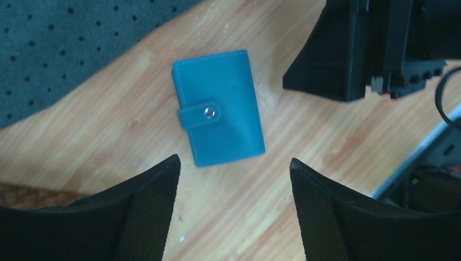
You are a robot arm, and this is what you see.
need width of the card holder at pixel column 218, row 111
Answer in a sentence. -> My estimate is 7.7 cm.
